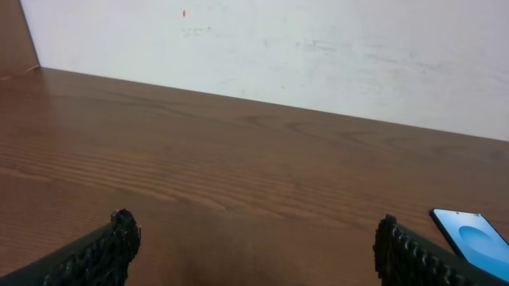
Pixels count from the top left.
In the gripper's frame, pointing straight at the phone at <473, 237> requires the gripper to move down.
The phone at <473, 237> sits 374 millimetres from the gripper's fingertips.
